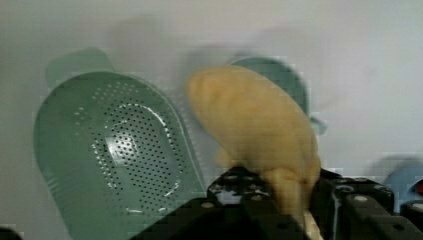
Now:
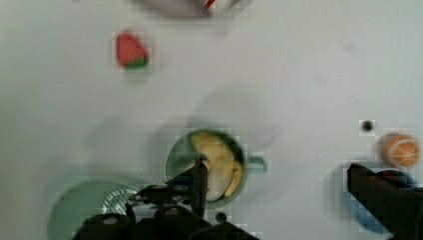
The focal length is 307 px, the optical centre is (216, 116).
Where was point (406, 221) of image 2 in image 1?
on the gripper
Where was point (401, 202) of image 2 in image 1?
on the gripper
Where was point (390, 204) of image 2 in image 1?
on the gripper
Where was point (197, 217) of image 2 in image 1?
on the gripper
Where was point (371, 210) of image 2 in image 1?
on the gripper
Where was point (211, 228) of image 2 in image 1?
on the gripper
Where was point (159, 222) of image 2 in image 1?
on the gripper
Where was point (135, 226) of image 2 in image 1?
on the gripper
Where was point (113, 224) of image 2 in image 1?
on the gripper
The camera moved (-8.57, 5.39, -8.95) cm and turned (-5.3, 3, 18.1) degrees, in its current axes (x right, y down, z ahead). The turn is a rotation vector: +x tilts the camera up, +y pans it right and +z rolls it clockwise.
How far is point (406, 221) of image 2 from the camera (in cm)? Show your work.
Same point in image 1: it moves with the camera, so can't triangulate
Depth by eye ≈ 12.1 cm
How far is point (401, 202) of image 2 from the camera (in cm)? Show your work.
Same point in image 1: it moves with the camera, so can't triangulate
Depth by eye ≈ 12.5 cm
